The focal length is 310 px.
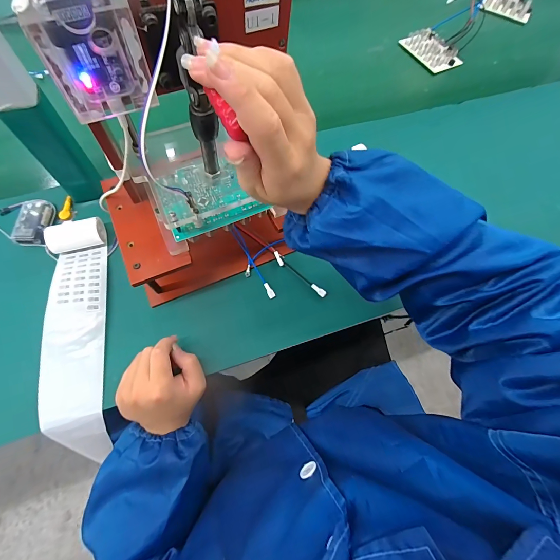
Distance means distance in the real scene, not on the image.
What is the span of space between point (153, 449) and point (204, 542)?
0.328 ft

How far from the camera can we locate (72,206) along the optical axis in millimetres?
452

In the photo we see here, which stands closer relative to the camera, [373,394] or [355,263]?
[355,263]

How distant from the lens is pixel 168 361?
0.346 m

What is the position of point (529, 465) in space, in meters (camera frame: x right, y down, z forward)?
(0.177, 0.130, 0.236)

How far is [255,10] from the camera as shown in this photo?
0.227 m

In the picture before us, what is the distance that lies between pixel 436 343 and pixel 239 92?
32.4cm

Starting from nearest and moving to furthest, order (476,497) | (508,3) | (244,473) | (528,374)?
(476,497), (528,374), (244,473), (508,3)

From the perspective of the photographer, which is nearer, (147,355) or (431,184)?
(431,184)

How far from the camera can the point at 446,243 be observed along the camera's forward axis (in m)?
0.268

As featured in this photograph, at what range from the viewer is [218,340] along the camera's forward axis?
441 millimetres

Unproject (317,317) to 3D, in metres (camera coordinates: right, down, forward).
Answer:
(0.053, 0.050, 0.444)

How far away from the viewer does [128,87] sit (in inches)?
8.75

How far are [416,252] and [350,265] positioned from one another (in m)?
0.058

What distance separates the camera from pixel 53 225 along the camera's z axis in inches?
17.25

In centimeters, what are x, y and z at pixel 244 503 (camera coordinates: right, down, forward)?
(-3.9, 23.9, 35.0)

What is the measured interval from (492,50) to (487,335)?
760 millimetres

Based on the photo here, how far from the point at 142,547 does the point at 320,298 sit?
0.328 m

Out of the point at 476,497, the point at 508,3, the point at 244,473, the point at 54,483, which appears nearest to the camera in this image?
the point at 476,497

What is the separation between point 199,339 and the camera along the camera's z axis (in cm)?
43.7

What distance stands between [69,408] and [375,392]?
43.6 centimetres

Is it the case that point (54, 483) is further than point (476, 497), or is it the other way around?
point (54, 483)

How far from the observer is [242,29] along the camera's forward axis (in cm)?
23.4
